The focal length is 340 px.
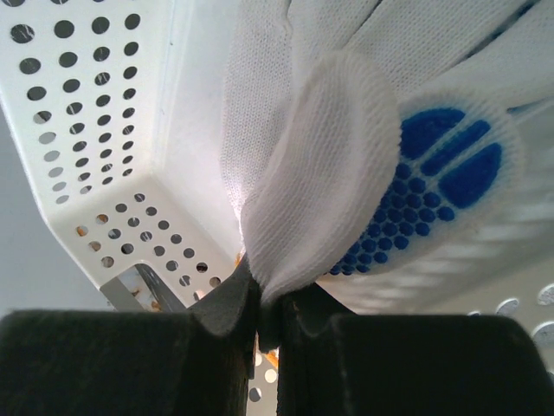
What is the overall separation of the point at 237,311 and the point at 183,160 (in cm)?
17.7

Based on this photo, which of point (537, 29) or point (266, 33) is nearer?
point (537, 29)

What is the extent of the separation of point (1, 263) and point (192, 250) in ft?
1.138

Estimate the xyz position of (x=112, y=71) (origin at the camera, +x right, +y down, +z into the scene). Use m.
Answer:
(-0.085, -0.072, 0.172)

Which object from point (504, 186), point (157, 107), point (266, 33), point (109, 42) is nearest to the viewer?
point (504, 186)

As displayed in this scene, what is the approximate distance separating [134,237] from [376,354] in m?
0.238

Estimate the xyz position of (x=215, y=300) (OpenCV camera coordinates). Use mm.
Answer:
(-16, 23, 87)

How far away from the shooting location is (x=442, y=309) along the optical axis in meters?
0.153

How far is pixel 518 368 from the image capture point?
30mm

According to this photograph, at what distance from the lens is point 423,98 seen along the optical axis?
102mm

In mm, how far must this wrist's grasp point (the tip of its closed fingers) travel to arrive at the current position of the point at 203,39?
111

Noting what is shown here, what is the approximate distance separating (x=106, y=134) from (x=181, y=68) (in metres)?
0.061

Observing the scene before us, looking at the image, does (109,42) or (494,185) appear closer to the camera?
(494,185)

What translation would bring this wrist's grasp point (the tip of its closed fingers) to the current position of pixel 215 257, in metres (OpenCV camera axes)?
(-0.044, 0.015, 0.106)

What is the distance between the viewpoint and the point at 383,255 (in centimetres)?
12.4

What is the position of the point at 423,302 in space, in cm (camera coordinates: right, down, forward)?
(7.0, 4.3, 16.1)

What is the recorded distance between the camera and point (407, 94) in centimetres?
10.7

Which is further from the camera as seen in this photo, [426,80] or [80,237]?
[80,237]

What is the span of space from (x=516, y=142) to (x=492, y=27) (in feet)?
0.106

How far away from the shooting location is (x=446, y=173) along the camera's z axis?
0.357 ft

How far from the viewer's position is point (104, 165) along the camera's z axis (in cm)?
22.2

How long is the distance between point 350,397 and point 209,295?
6.8 centimetres

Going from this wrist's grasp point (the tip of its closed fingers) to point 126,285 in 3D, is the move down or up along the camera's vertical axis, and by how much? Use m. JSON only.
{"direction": "down", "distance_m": 0.097}

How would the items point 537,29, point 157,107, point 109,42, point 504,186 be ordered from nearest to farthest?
1. point 537,29
2. point 504,186
3. point 109,42
4. point 157,107

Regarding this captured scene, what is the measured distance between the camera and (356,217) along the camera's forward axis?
93mm

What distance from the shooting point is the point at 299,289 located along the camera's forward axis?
9.6 centimetres

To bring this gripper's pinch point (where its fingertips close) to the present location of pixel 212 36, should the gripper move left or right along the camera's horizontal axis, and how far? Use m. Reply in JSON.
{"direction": "left", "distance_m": 0.029}
